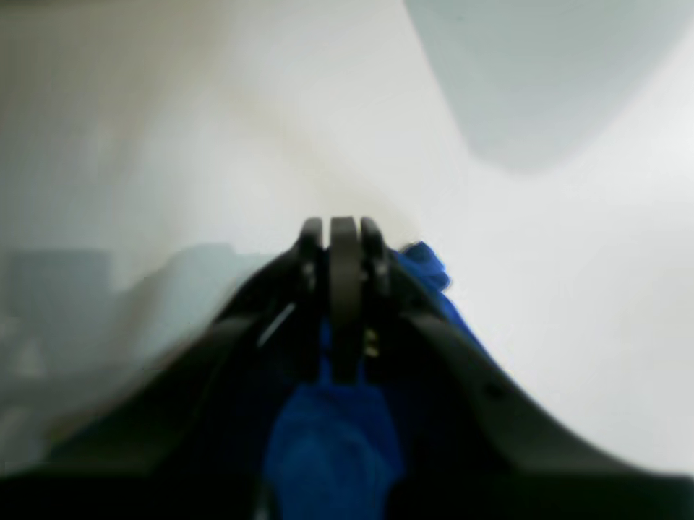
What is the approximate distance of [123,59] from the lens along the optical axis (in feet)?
0.76

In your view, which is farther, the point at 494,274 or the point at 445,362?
the point at 494,274

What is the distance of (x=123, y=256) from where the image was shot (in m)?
0.21

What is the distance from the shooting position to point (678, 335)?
24.3cm

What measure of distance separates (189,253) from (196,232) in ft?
0.04

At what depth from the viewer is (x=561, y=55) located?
0.27 metres

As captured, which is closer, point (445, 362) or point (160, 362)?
point (445, 362)

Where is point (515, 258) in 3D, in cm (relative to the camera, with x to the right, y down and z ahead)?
(10.1, -0.1, 23.9)

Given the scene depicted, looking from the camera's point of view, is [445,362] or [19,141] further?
[19,141]

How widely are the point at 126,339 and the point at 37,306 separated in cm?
4.9

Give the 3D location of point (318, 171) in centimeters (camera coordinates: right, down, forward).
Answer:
(-1.7, -5.2, 23.3)

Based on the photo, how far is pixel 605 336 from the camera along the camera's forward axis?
237 millimetres

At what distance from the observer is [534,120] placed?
10.19 inches

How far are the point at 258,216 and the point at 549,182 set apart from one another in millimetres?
182

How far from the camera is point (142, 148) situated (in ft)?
0.73

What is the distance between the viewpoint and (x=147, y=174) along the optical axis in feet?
0.72

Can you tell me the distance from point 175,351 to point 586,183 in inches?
10.49

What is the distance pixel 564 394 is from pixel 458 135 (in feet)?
0.55

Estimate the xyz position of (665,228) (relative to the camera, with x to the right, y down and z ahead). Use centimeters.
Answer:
(20.4, -2.0, 25.6)

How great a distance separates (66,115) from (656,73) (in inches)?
15.18

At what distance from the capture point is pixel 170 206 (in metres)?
0.22
